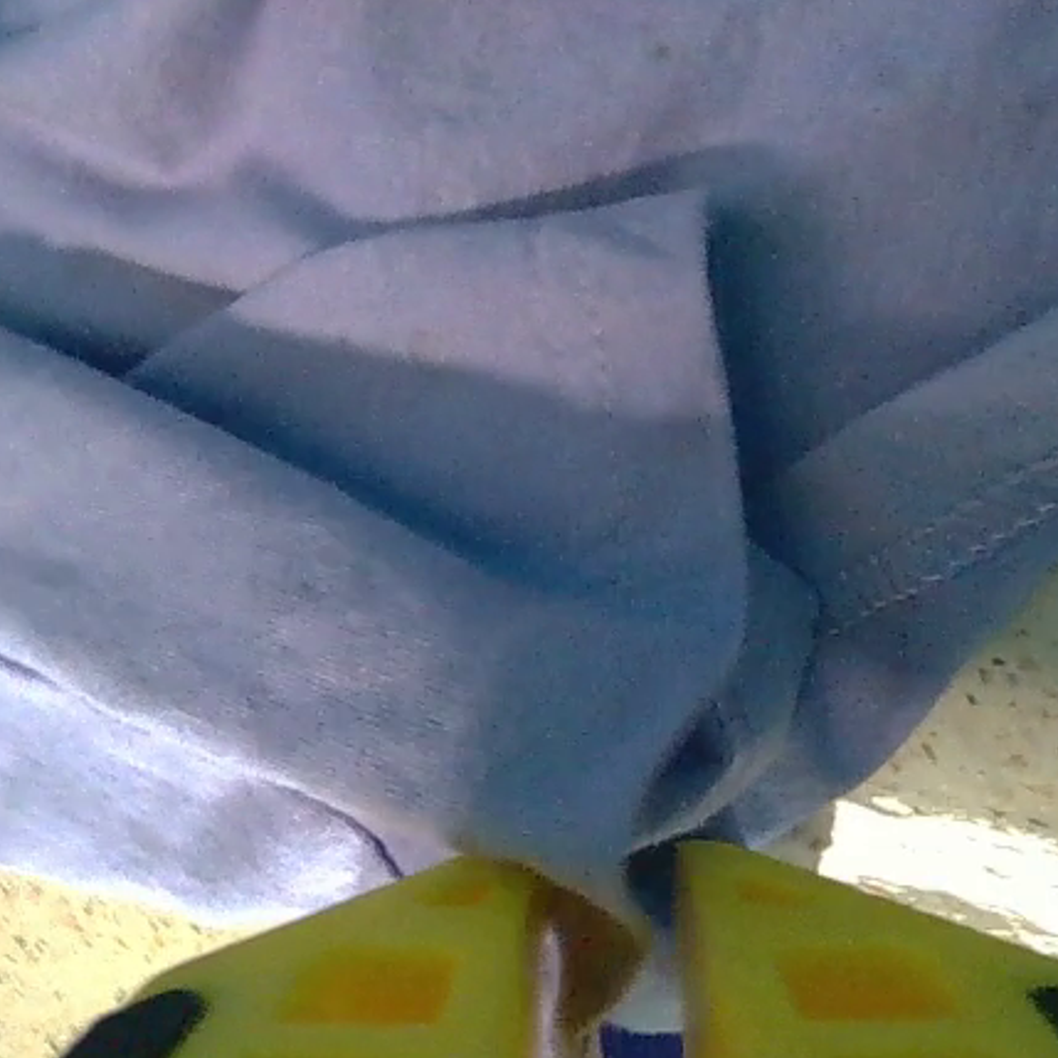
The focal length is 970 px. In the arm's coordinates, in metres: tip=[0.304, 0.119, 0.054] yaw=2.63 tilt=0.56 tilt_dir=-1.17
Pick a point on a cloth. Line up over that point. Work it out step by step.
Cloth: pixel (425, 390)
Going straight down, the gripper lands at: (609, 888)
Error right in the image ≈ -0.038 m
Error up in the image ≈ 0.049 m
Image right, in the arm's axes = (cos(yaw), sin(yaw)) = (cos(2.63), sin(2.63)) = (-0.872, 0.490)
Image up, in the arm's axes = (-sin(yaw), cos(yaw)) = (-0.490, -0.872)
Move = error right · image right + error up · image up = -0.038 · (-0.872, 0.490) + 0.049 · (-0.490, -0.872) = (0.009, -0.061) m
Goal = tip + move = (0.304, 0.119) + (0.009, -0.061) = (0.313, 0.058) m
Length of the move = √(0.009² + (-0.061)²) = 0.062 m
Lined up to begin with (within 0.02 m)? 0.062 ≥ 0.02, so no
